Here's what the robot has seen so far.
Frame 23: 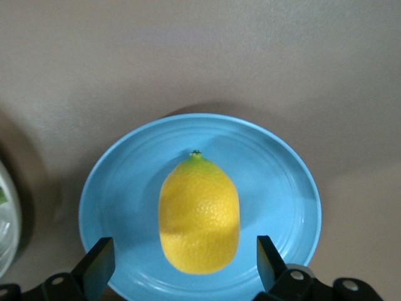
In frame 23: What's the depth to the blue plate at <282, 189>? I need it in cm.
Roughly 20.5cm.
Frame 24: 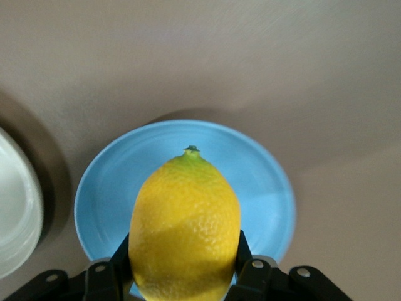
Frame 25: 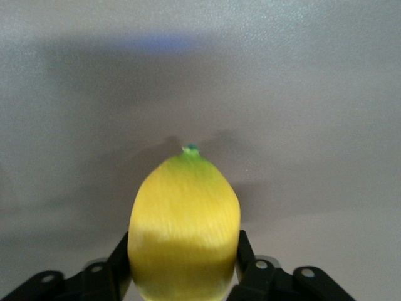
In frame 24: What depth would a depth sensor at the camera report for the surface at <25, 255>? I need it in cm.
Roughly 24.6cm.
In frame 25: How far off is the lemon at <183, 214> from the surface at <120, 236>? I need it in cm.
Roughly 9.7cm.
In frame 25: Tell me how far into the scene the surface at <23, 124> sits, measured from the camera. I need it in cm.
Roughly 15.1cm.
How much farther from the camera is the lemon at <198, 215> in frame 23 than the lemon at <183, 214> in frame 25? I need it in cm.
4.1cm.
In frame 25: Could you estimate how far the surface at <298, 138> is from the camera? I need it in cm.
Roughly 16.0cm.
